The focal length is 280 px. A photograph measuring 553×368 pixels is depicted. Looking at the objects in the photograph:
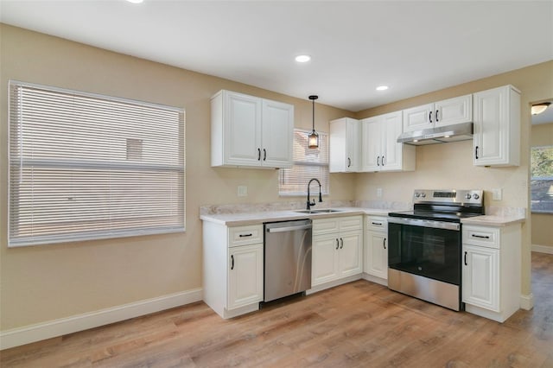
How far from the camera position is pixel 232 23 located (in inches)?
87.4

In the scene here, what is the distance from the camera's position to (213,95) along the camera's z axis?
3.22 m

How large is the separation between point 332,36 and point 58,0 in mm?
2032

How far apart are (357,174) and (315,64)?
2360 millimetres

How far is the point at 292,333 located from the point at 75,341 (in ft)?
5.93

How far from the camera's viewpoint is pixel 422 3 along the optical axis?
1.96m

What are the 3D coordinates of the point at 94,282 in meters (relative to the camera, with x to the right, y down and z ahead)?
(-1.66, 0.90, 2.57)

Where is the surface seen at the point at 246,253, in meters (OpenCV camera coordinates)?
(-0.30, 0.69, 2.81)

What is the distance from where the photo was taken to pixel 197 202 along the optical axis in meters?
3.17

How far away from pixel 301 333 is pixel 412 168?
267cm

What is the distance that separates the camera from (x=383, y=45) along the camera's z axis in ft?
8.36

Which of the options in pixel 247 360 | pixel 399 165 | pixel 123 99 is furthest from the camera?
pixel 399 165

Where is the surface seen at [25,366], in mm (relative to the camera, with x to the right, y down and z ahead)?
(-1789, 1303, 2012)

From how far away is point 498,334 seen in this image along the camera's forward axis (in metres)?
2.46

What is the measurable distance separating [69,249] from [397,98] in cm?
428

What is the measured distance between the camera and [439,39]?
7.96 ft

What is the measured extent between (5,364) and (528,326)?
4322 millimetres

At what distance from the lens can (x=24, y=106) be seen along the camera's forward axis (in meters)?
2.32

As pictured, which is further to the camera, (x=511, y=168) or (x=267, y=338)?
(x=511, y=168)

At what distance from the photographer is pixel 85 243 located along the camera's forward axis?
2.53 metres

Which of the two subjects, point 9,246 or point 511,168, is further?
point 511,168

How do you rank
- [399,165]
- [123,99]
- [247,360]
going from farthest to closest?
1. [399,165]
2. [123,99]
3. [247,360]
